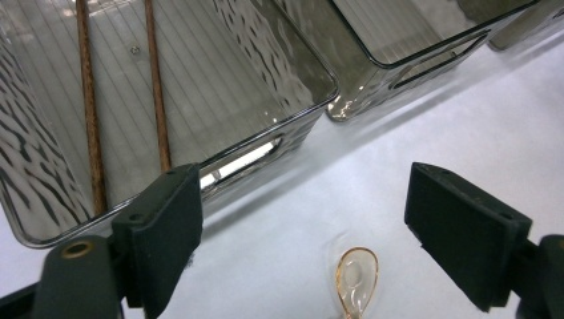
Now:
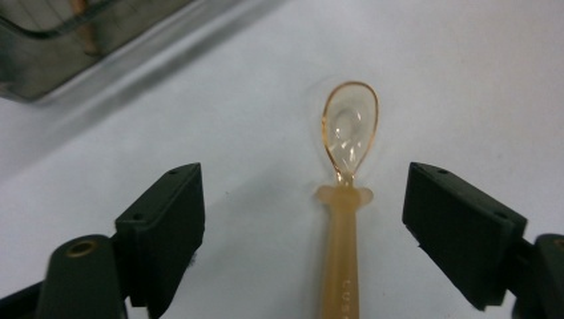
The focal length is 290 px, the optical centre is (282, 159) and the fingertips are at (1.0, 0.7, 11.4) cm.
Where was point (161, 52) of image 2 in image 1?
[218, 210]
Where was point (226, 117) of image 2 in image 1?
[263, 264]
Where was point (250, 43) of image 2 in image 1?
[284, 206]
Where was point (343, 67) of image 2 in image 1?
[351, 227]
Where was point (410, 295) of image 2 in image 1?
out of view
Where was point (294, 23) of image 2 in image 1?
[316, 193]
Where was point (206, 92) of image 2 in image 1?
[249, 243]
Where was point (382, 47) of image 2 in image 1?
[379, 215]
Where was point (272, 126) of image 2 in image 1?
[297, 274]
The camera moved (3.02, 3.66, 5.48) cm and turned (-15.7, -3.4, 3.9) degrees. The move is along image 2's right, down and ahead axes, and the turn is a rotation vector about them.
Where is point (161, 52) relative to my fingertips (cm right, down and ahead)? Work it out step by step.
Match in image 1: (218, 210)
Lens distortion: small
Corrected for the turn = (218, 210) rotated by (15.7, 3.4, -3.9) degrees = (237, 133)
Parallax in y = 133 − 52 = 81 px
Pixels from centre = 133 − 159 = -26 px
Depth = (focal length × move down − pixels from centre × move ahead) ÷ parallax = (290 × 3.66 − (-26) × 5.48) ÷ 81 = (1061.4 − (-142.48)) ÷ 81 = 1203.88 ÷ 81 = 14.9 cm
Right of the camera = (x − centre x) × depth ÷ focal length = (161 − 282) × 14.9 ÷ 290 = -6.2 cm
Down from the camera = (y − centre y) × depth ÷ focal length = (52 − 159) × 14.9 ÷ 290 = -5.5 cm
From the fingertips = (right, down, depth) − fingertips = (-6.2, -5.5, 14.9) − (1.0, 0.7, 11.4) = (-7.2, -6.2, 3.5) cm
If I closed now, would that point be between the fingertips? no
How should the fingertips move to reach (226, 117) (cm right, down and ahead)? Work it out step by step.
Match in image 1: (263, 264)
Lens distortion: small
Corrected for the turn = (263, 264) rotated by (15.7, 3.4, -3.9) degrees = (285, 181)
Parallax in y = 181 − 117 = 64 px
Pixels from centre = 181 − 159 = 22 px
Depth = (focal length × move down − pixels from centre × move ahead) ÷ parallax = (290 × 3.66 − 22 × 5.48) ÷ 64 = (1061.4 − 120.56) ÷ 64 = 940.84 ÷ 64 = 14.7 cm
Right of the camera = (x − centre x) × depth ÷ focal length = (226 − 282) × 14.7 ÷ 290 = -2.8 cm
Down from the camera = (y − centre y) × depth ÷ focal length = (117 − 159) × 14.7 ÷ 290 = -2.1 cm
From the fingertips = (right, down, depth) − fingertips = (-2.8, -2.1, 14.7) − (1.0, 0.7, 11.4) = (-3.8, -2.8, 3.3) cm
If I closed now, would that point be between the fingertips? no
